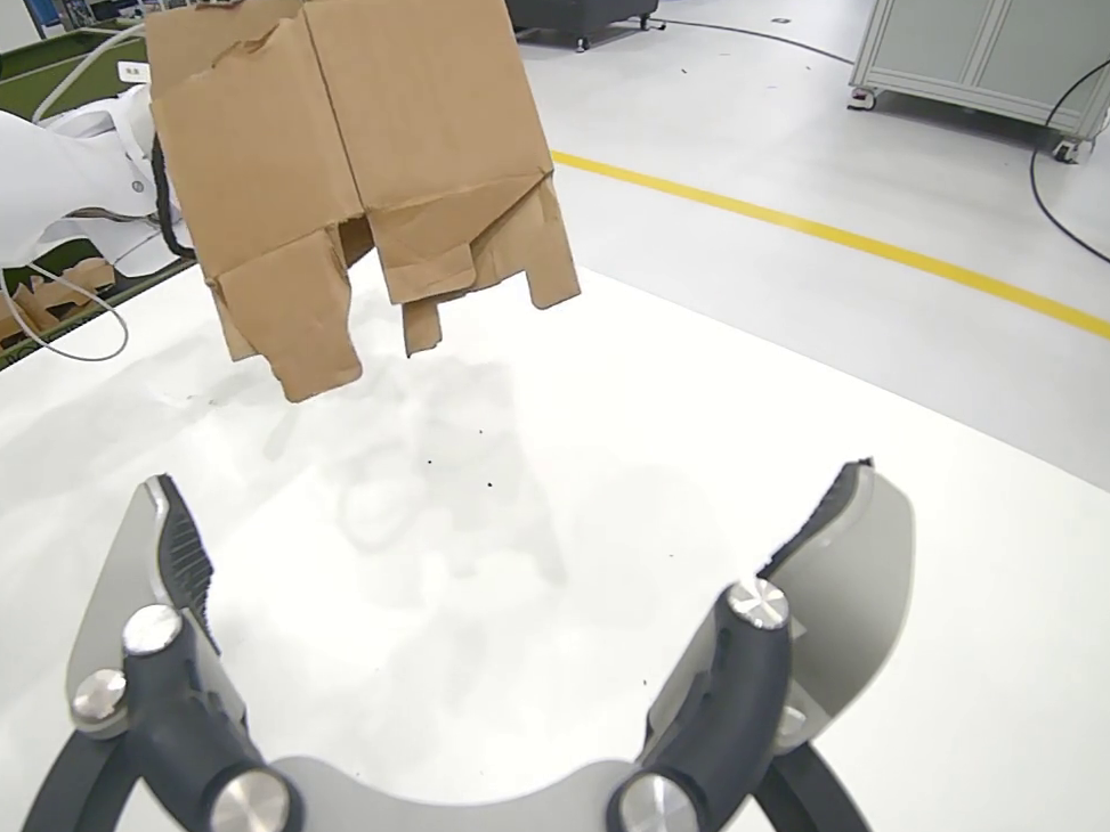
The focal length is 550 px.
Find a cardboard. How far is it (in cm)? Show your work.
Pixel: (307, 148)
Endpoints: (178, 195), (529, 94)
Apparent size = √((529 - 178)² + (195 - 94)²) = 365 px
Physical size ≈ 14.4 cm
Depth = focal length × physical size / apparent size = 550 × 14.4 / 365 = 21.7 cm
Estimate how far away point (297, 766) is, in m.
0.062
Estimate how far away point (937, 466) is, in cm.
35.3
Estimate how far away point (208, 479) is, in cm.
40.3
